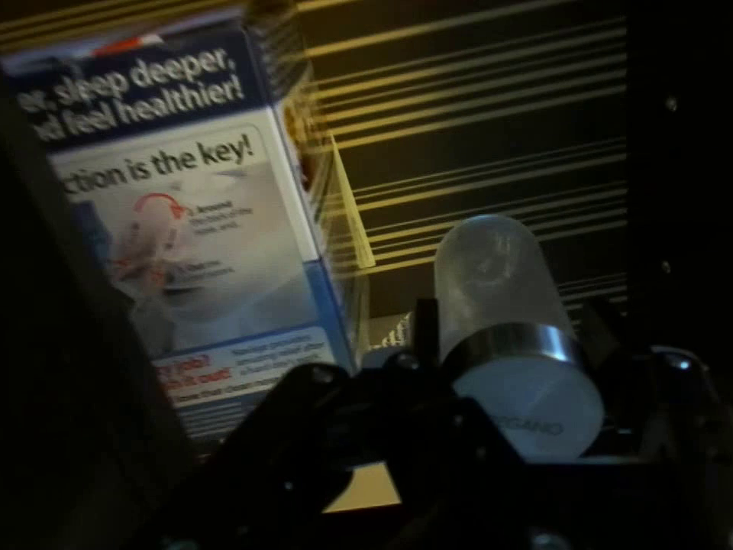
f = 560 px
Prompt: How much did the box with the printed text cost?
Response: Can't tell from the photo

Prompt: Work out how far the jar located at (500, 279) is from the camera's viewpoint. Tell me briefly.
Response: The jar located at (500, 279) sits 0.160 metres from the camera.

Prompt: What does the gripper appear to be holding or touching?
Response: A clear jar with a metal-rimmed lid

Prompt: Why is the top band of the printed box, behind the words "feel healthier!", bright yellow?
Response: That band isn't yellow; it is dark blue with white lettering.

